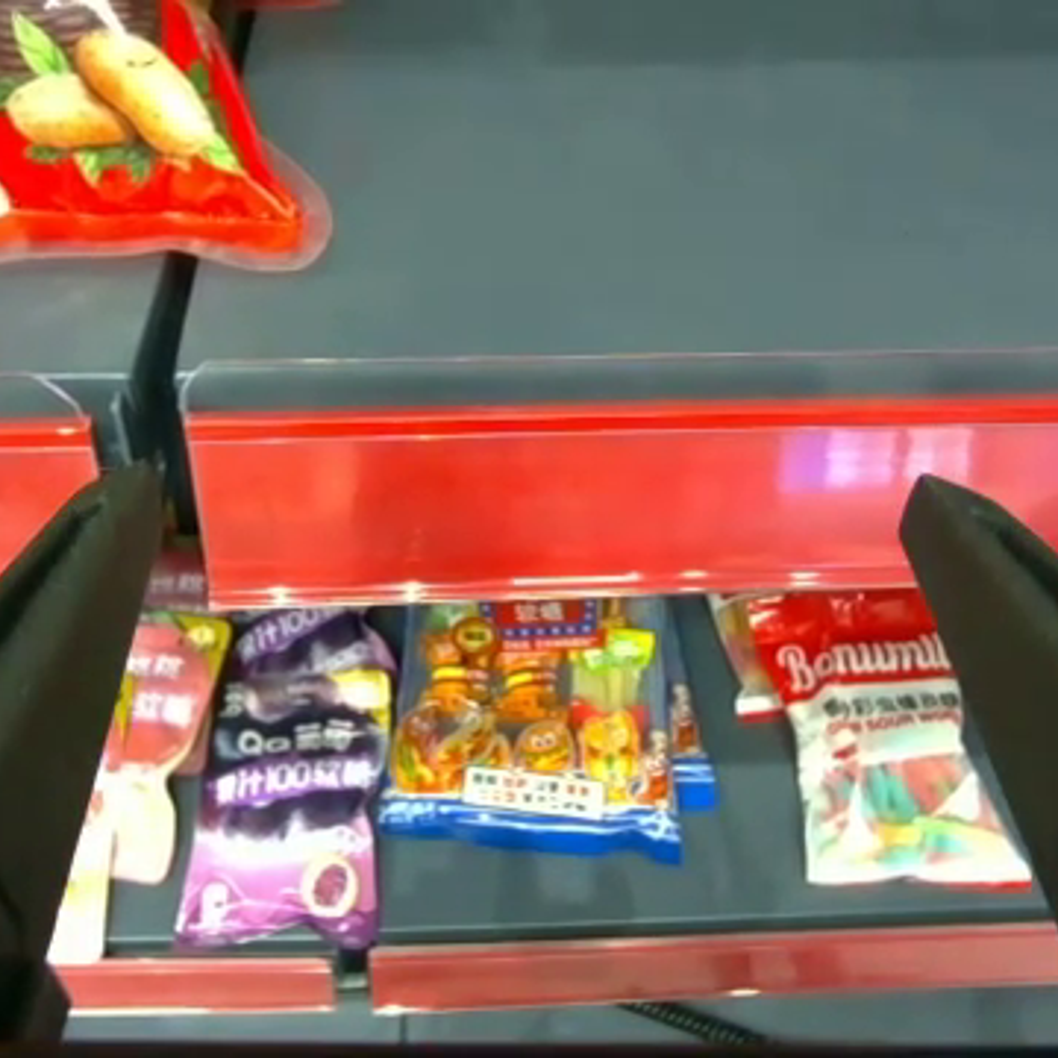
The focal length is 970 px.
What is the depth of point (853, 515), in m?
0.182
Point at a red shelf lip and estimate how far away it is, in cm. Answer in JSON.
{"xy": [921, 956], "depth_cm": 47.8}
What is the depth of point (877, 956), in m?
0.477
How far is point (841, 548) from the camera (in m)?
0.186
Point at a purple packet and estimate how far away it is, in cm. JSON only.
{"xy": [280, 865], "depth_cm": 48.1}
